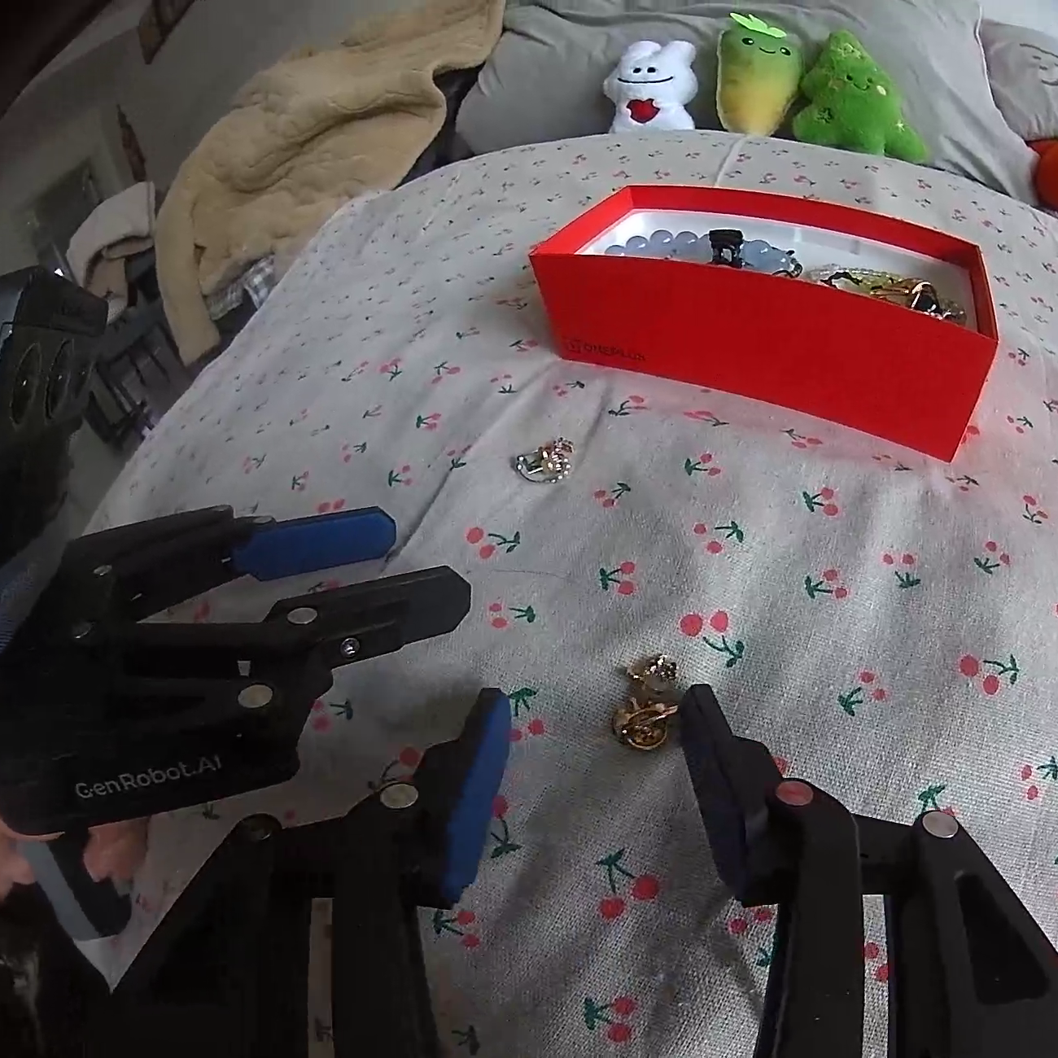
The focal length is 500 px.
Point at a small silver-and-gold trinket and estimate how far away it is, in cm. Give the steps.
Pixel: (544, 461)
Edges: (520, 476), (573, 453)
Apparent size = sqrt((573 - 520)^2 + (476 - 453)^2) = 58 px
True size ≈ 2.0 cm
Depth = focal length * true size / apparent size = 500 * 2.0 / 58 = 17.2 cm
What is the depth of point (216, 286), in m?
0.706
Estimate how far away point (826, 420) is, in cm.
16.8
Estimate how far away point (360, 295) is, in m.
0.328
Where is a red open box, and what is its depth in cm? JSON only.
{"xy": [767, 349], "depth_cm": 15.9}
